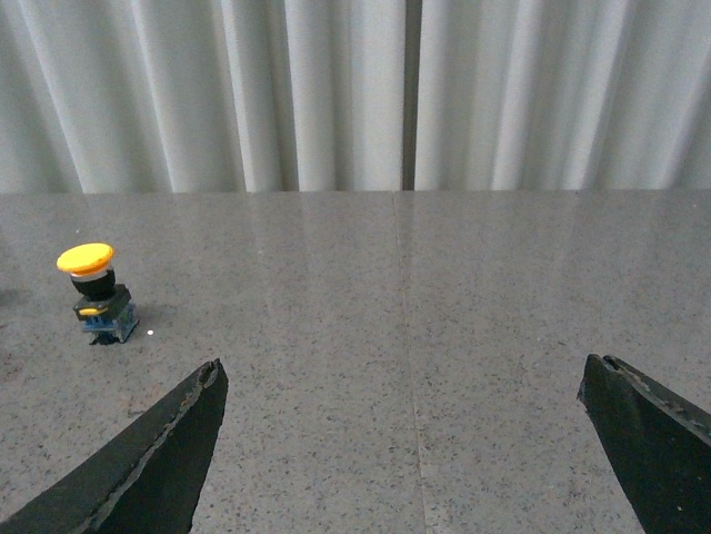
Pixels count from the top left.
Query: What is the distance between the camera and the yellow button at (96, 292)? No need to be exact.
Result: 34 cm
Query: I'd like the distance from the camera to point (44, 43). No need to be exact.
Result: 57 cm
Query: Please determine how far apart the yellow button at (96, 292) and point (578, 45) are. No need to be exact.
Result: 64 cm
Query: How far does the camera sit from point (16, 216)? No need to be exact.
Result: 60 cm
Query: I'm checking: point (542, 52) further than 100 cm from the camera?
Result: nope
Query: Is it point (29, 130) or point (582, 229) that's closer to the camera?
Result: point (582, 229)
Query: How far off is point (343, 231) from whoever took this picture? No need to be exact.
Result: 55 cm
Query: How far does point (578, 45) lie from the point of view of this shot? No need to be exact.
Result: 59 cm
